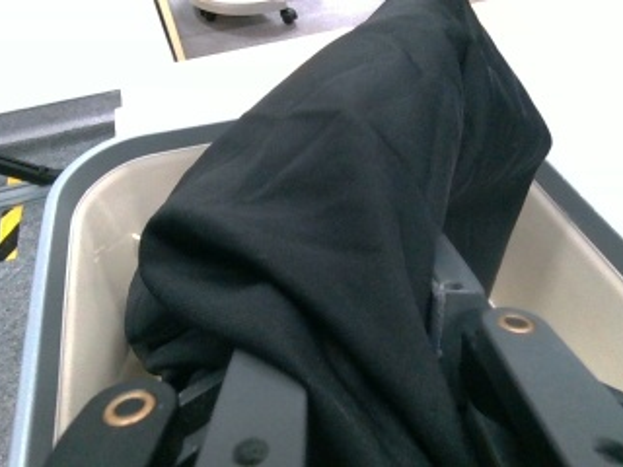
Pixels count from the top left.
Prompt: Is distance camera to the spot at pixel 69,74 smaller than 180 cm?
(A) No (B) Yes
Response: (B)

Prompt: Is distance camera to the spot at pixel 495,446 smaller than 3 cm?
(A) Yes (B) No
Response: (B)

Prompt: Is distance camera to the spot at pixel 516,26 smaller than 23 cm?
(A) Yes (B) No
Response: (B)

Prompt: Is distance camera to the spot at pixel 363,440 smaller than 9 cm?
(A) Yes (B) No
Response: (A)

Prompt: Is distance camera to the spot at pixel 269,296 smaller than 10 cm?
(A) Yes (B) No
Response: (A)

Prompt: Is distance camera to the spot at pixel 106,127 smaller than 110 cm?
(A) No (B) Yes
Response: (A)

